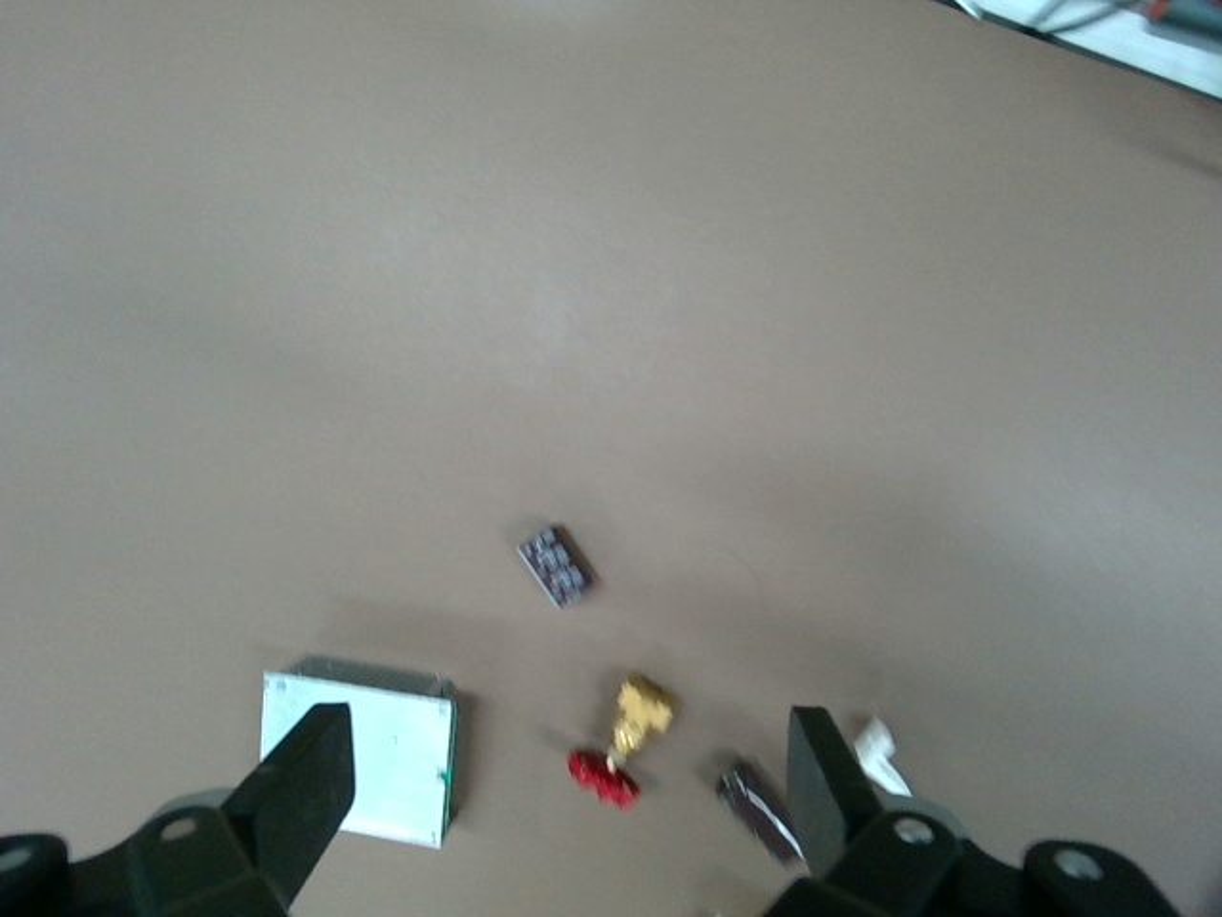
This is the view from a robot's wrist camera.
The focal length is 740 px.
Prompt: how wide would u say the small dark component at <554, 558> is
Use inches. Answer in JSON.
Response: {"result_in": 1.2}

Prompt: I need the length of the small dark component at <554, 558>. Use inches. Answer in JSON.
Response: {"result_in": 1.9}

